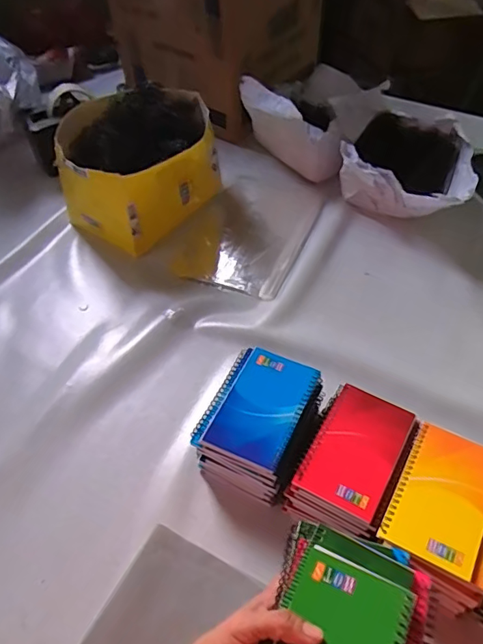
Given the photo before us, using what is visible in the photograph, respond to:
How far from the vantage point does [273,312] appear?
0.680 m

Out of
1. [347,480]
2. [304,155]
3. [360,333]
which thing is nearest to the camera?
[347,480]

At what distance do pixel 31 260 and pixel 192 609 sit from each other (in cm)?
54.0

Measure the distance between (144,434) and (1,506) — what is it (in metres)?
0.166

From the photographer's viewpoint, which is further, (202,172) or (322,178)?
(322,178)

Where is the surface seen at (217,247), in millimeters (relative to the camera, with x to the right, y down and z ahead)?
(-40, -123, 820)

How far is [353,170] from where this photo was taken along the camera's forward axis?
0.768 m

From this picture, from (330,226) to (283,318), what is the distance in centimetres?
20.4

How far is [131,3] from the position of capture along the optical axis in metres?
0.855

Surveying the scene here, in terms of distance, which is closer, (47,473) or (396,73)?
(47,473)

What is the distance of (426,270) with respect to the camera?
29.09 inches

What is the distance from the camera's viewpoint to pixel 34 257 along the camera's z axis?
762 millimetres

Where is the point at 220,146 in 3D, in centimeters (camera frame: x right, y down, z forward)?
(-3.8, -32.0, 91.6)

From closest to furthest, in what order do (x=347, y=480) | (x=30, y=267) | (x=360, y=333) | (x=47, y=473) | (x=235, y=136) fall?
(x=347, y=480), (x=47, y=473), (x=360, y=333), (x=30, y=267), (x=235, y=136)

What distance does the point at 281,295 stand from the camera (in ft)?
2.296

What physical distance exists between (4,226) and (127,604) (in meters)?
0.726

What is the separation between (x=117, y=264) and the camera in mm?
751

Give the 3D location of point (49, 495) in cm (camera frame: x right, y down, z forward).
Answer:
(-20.8, 18.8, 53.5)

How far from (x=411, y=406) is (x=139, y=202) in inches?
17.91

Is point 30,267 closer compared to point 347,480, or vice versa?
point 347,480

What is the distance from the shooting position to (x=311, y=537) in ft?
1.253

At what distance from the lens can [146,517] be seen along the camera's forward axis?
51.4cm

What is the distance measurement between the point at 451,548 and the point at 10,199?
89.8 cm
